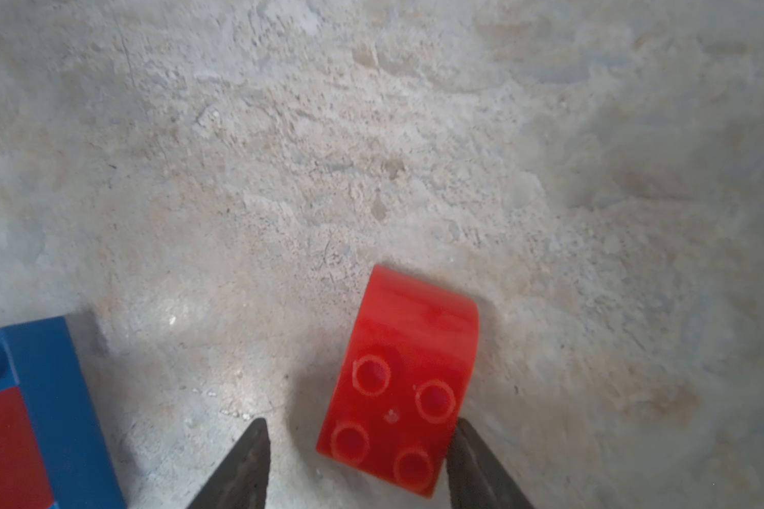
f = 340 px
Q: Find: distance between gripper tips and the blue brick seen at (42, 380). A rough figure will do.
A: 10 cm
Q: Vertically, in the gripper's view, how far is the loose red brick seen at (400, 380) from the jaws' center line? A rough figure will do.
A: up 2 cm
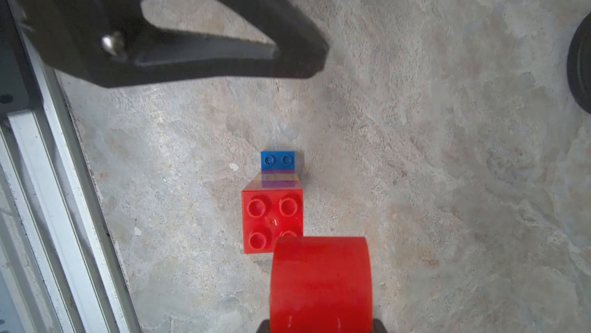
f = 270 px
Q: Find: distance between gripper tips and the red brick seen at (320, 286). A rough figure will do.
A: 2 cm
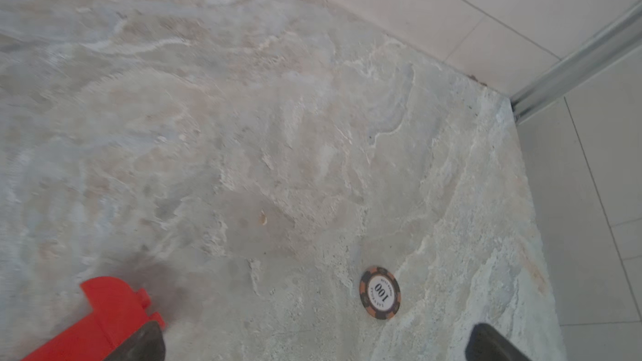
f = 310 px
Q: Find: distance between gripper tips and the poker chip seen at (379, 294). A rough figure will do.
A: 19 cm
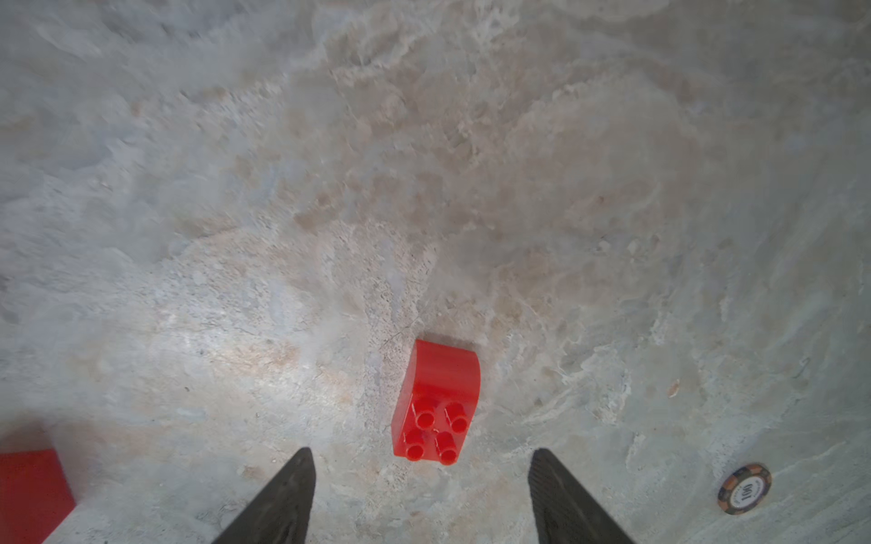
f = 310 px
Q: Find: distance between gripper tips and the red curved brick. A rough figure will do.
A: 4 cm
